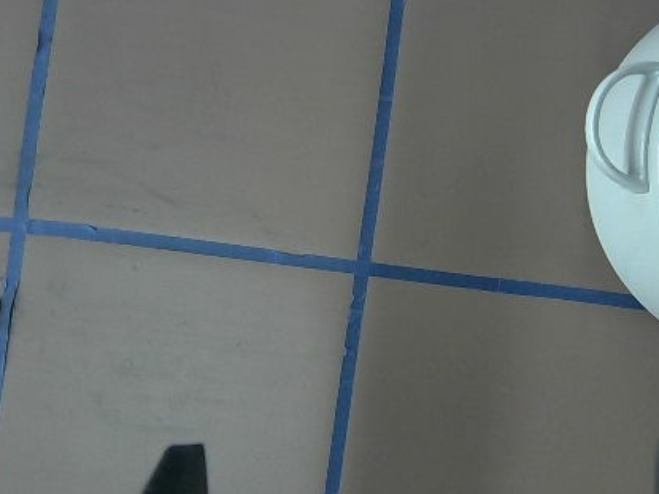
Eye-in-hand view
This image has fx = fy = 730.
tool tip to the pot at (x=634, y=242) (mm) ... 321
